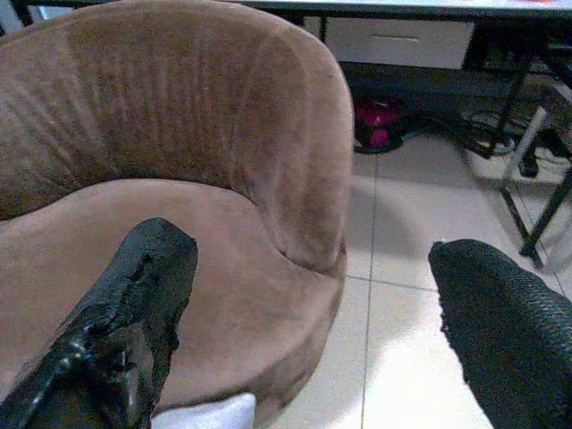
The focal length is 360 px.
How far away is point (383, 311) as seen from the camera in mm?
1002

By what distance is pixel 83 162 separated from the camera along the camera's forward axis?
823 mm

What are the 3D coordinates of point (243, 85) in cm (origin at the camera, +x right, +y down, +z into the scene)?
(-7.8, -24.5, 69.9)

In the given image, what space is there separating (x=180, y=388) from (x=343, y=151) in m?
0.408

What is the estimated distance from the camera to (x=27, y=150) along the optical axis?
0.749 meters

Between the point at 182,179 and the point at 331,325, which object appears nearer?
the point at 331,325

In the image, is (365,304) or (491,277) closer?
(491,277)

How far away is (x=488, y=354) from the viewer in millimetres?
78

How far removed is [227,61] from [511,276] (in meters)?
0.726

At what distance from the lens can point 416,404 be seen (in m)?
0.811

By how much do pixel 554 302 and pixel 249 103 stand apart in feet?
2.218

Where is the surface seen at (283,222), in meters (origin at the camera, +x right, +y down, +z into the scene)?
(0.000, 0.020, 0.607)

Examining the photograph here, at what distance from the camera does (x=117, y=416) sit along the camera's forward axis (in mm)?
60

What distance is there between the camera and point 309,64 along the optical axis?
61.1cm

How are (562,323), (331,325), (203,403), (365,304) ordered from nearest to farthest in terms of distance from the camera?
(562,323) → (203,403) → (331,325) → (365,304)

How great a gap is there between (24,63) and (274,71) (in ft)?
1.702

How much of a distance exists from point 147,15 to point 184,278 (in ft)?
2.728

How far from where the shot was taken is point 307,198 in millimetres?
551

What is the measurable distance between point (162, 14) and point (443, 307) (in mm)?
840

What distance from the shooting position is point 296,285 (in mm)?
616

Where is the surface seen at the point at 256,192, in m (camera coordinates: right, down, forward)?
(-0.054, -0.037, 0.728)

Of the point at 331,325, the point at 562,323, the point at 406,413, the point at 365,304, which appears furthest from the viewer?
the point at 365,304

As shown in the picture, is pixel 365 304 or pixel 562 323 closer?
pixel 562 323
